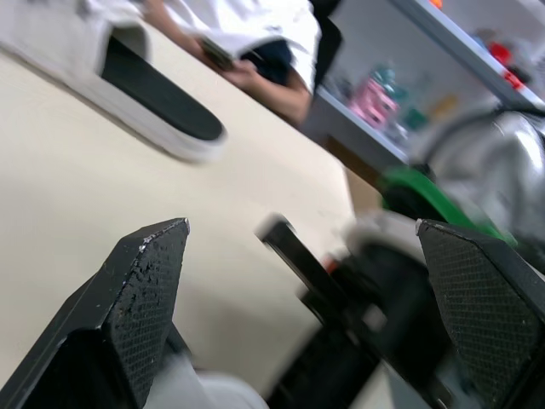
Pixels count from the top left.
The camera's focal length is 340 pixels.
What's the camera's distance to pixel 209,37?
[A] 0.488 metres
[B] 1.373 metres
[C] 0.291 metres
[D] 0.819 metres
D

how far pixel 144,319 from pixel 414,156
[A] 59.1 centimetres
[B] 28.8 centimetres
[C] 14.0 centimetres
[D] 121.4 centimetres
C

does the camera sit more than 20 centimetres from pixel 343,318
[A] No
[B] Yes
A

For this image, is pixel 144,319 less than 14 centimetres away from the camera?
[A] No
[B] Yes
B

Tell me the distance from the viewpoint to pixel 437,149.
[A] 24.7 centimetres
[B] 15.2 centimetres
B

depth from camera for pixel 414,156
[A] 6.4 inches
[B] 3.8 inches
A

